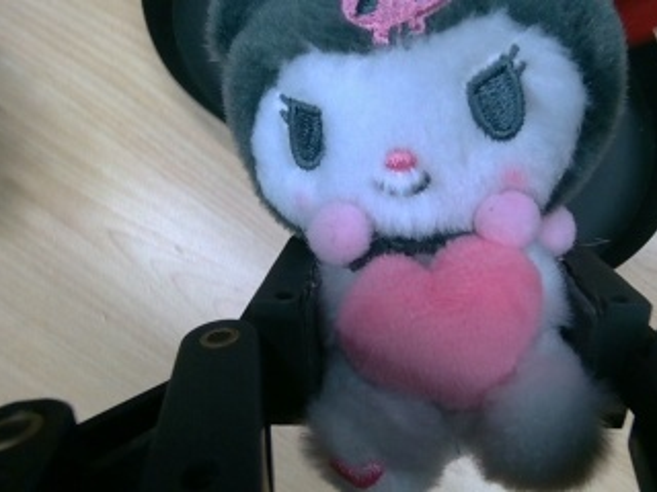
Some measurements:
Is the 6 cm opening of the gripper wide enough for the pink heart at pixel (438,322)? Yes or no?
yes
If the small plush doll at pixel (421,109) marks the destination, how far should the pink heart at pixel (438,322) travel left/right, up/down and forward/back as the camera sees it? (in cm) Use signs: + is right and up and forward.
[0, 3, 0]
